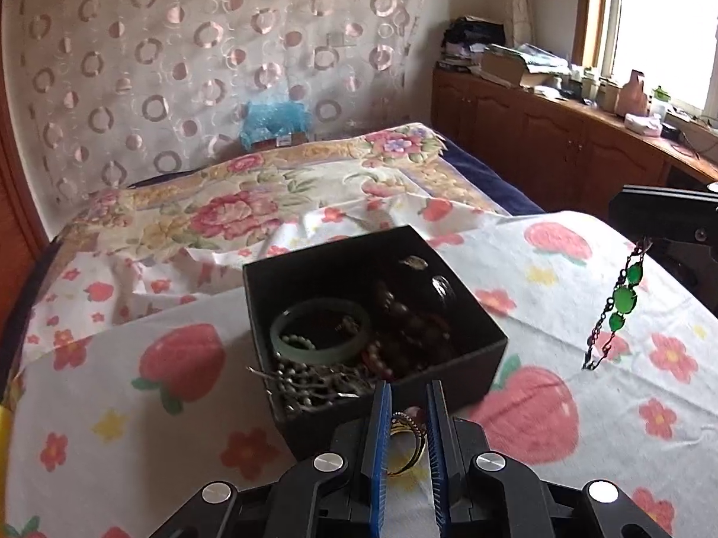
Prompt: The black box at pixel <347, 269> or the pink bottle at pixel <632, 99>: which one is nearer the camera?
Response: The black box

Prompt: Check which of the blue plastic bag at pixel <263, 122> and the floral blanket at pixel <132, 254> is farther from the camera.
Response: The blue plastic bag

